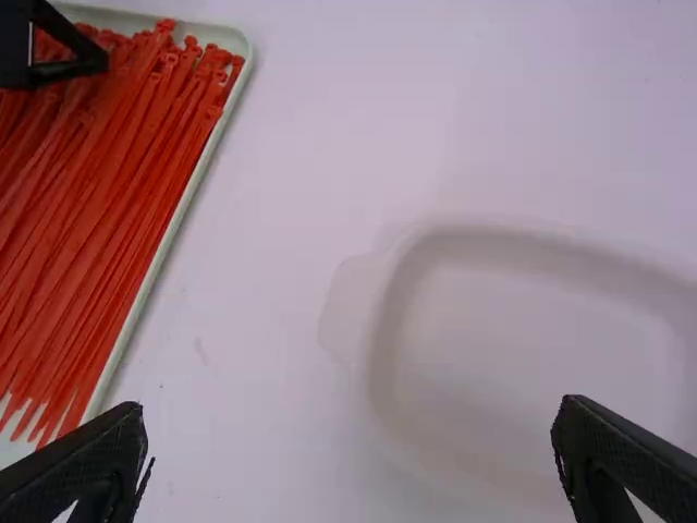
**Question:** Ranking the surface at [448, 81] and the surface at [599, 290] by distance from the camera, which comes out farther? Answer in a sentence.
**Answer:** The surface at [448, 81] sits farther back.

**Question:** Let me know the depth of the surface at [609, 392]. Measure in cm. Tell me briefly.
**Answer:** 23.9 cm, roughly.

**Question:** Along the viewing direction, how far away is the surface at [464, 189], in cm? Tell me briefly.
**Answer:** About 29.3 cm from the camera.

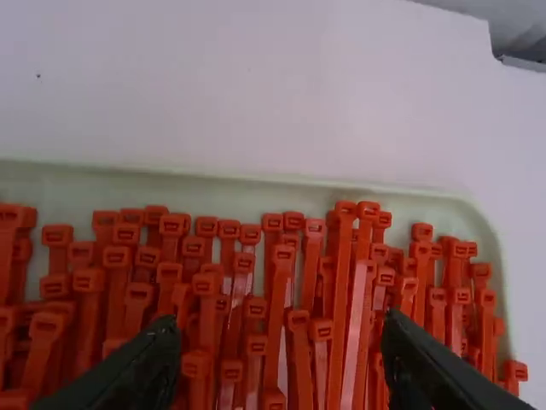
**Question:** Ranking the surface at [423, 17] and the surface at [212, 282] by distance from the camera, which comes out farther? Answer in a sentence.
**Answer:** The surface at [423, 17] sits farther back.

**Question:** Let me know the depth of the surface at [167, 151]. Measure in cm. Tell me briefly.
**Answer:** 14.8 cm, roughly.

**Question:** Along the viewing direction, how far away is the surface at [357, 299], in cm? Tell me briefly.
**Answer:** About 14.5 cm from the camera.

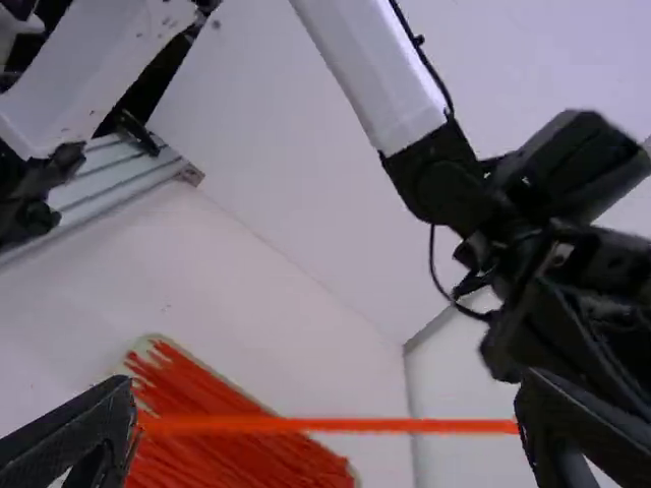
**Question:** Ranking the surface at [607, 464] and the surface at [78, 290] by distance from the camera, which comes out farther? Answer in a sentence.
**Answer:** The surface at [78, 290] sits farther back.

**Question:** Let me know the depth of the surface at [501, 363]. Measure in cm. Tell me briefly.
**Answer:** 23.1 cm, roughly.

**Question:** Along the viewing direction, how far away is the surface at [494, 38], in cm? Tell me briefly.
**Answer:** About 70.3 cm from the camera.

